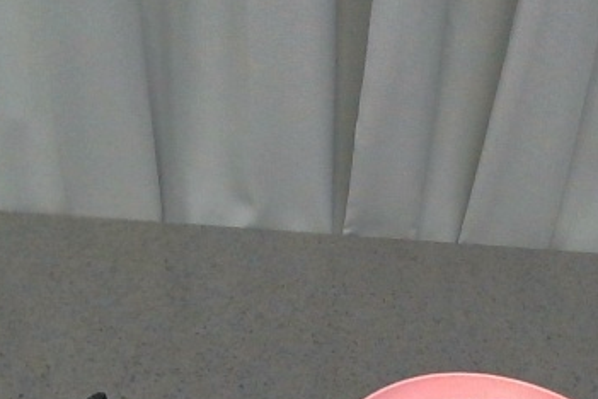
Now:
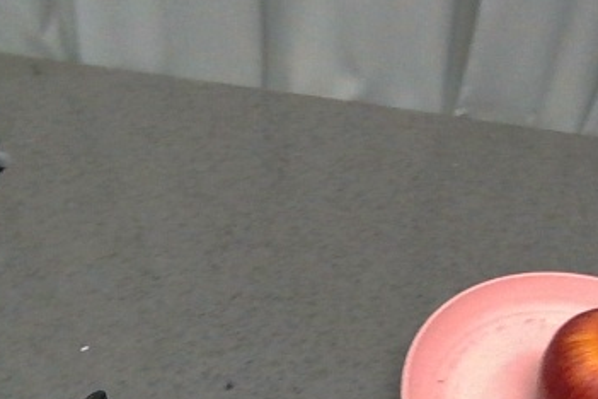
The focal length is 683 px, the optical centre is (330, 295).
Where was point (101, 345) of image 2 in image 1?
out of view
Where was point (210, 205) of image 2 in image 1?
[116, 338]
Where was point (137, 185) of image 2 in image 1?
[41, 324]
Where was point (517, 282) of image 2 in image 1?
[411, 385]
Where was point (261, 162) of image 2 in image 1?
[163, 292]
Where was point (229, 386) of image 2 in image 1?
out of view
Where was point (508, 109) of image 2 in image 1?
[391, 226]
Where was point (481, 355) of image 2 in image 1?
out of view
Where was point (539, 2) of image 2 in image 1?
[405, 132]
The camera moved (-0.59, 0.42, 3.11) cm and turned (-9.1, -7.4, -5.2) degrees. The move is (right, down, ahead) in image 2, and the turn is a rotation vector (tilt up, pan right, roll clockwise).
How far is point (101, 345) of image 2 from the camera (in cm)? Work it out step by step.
Match in image 1: out of view, so can't triangulate
Depth by eye ≈ 43.7 cm
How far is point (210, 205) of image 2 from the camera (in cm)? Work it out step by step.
Match in image 1: (116, 338)
Lens distortion: small
Without the rotation = (116, 338) rotated by (9.1, 7.4, 5.2) degrees = (211, 214)
Disparity in y = 214 − 205 = 9 px, too small to triangulate
Depth by eye ≈ 55.4 cm
